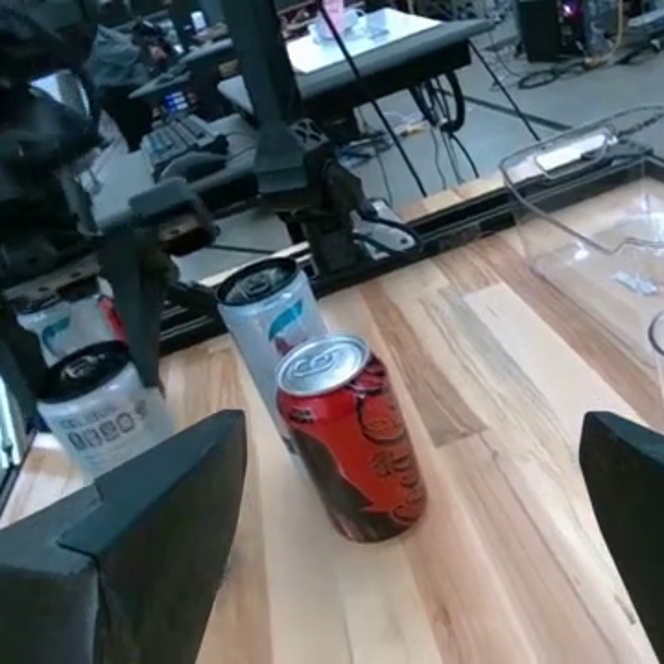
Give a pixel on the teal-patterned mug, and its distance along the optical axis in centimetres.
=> no teal-patterned mug in view
Would lining up on the red can at pixel (353, 439) mean heading right? Yes or no?
=> no
